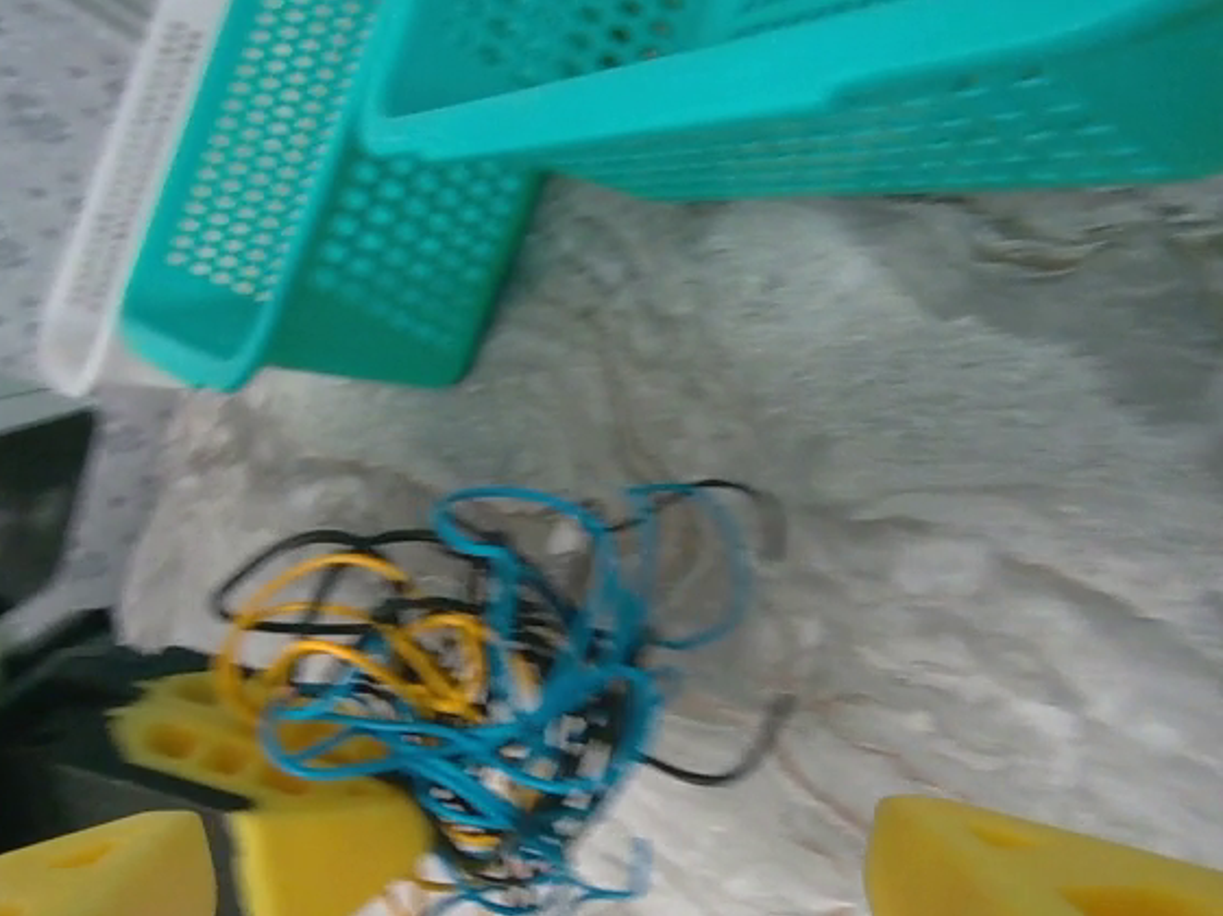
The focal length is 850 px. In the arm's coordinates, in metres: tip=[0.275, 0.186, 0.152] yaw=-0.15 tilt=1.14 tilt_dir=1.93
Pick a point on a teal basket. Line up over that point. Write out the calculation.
Teal basket: pixel (648, 94)
Where the gripper would land: (1023, 884)
Gap right in the picture ≈ 0.008 m (measured parallel to the ground, though from here the point appears left of the landing spot)
Gap up in the picture ≈ 0.140 m
Picture right, in the arm's axes = (cos(yaw), sin(yaw)) = (cos(-0.15), sin(-0.15)) = (0.989, -0.149)
Picture up, in the arm's axes = (-sin(yaw), cos(yaw)) = (0.149, 0.989)
Move = gap right · picture right + gap up · picture up = 0.008 · (0.989, -0.149) + 0.140 · (0.149, 0.989) = (0.029, 0.137) m
Goal = tip + move = (0.275, 0.186) + (0.029, 0.137) = (0.304, 0.323) m
Length of the move = √(0.029² + 0.137²) = 0.140 m
Lined up before moving (within 0.02 m)? 0.140 ≥ 0.02, so no
